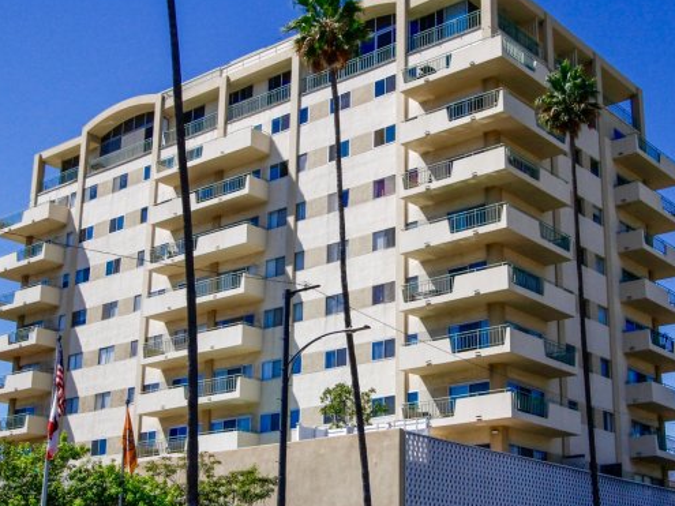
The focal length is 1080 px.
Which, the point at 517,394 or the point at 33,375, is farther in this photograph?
the point at 33,375

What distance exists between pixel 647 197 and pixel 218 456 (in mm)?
33436

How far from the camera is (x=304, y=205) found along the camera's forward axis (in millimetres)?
65516

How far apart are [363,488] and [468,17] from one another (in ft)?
98.6

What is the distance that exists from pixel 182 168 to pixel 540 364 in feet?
104

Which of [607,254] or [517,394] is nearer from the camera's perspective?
[517,394]

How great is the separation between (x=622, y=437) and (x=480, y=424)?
45.1ft

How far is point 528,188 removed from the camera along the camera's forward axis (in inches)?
2277

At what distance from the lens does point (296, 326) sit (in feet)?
209

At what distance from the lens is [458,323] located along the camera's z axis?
56.8 meters

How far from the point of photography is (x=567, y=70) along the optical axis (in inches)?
2080

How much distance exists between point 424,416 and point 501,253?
9450 mm

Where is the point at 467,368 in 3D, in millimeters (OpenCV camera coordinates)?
(6678, 5976, 55667)

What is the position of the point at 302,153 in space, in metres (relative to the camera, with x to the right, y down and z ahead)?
(-2.18, -6.13, 66.78)

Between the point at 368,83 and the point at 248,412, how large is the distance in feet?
68.4

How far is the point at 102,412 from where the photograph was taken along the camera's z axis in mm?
74141

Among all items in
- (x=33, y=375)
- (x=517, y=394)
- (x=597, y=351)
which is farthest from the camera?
(x=33, y=375)

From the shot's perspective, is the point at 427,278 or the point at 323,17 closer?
the point at 323,17

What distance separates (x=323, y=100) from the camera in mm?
67036

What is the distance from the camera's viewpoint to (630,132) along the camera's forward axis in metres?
72.0

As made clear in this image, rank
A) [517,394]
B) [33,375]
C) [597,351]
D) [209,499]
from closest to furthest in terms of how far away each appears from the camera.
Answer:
1. [209,499]
2. [517,394]
3. [597,351]
4. [33,375]

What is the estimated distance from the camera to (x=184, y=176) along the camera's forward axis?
28658mm

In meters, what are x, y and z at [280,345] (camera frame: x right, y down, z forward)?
(-3.41, 5.52, 64.27)
